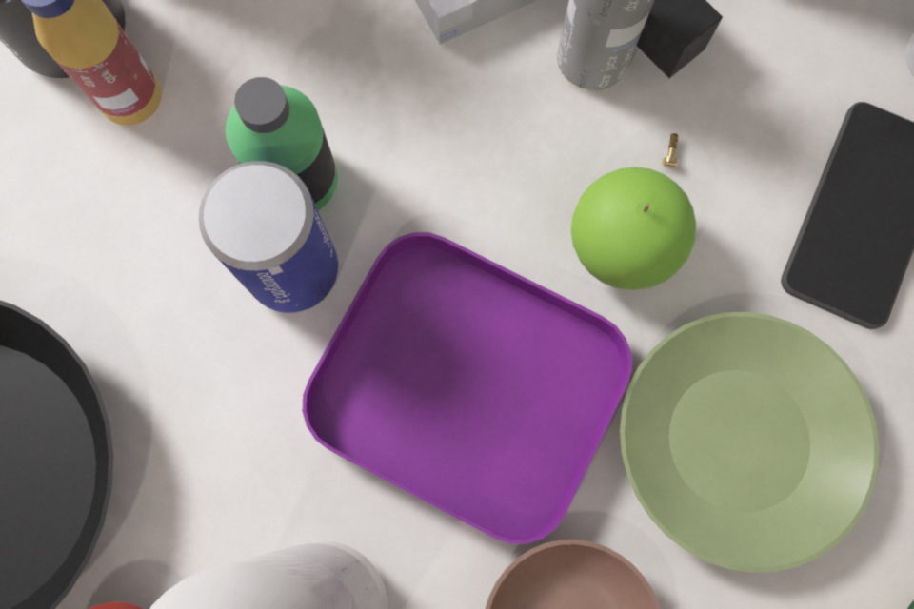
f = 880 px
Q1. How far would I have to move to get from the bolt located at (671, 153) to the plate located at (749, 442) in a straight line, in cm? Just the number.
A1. 20.9

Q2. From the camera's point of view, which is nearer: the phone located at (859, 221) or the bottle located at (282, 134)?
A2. bottle

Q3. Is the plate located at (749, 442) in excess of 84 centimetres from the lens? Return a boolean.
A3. false

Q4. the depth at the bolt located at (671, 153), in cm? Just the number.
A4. 63.3

